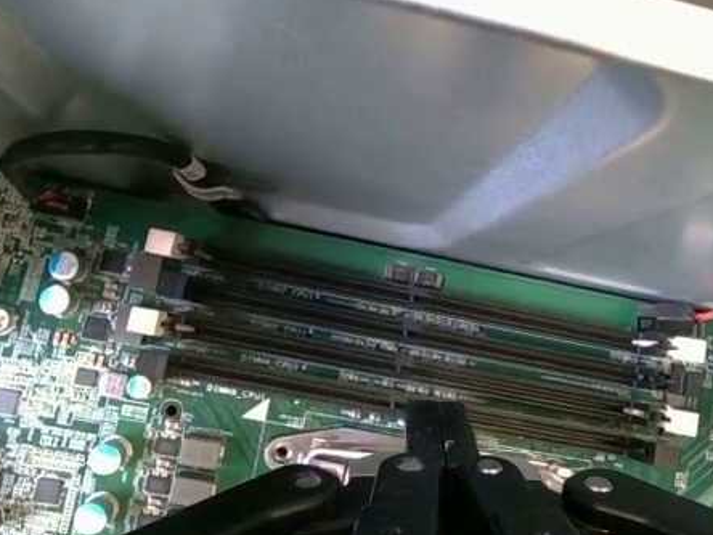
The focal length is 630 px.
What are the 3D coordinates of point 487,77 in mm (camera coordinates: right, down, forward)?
(17, -24, 79)

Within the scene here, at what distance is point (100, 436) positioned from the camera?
17.4cm

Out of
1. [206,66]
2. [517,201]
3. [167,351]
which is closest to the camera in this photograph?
[206,66]

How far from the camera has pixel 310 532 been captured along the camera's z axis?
0.323 ft

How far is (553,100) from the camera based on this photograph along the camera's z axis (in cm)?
8.1

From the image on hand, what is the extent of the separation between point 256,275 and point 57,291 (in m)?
0.052

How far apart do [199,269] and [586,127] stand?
121 mm

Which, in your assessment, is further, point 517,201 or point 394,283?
point 394,283

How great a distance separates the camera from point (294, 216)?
0.183 metres

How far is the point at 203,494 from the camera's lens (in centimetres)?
16.9

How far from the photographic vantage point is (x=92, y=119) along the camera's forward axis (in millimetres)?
129

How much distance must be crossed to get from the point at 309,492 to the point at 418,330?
0.276ft

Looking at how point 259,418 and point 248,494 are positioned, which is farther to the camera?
point 259,418

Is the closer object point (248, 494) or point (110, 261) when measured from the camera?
point (248, 494)

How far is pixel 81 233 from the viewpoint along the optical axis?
0.590 ft

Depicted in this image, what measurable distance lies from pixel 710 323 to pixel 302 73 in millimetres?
163

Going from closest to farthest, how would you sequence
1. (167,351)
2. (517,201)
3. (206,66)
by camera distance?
(206,66)
(517,201)
(167,351)

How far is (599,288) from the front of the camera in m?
0.186

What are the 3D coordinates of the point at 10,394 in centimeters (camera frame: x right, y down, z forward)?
(-9.2, 3.4, 17.3)

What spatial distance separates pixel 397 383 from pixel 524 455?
0.042 metres

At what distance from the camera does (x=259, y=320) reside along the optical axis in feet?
0.585

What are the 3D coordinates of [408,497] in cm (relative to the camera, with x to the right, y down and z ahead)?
(0.8, 3.5, 9.7)

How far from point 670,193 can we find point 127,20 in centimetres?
8.2
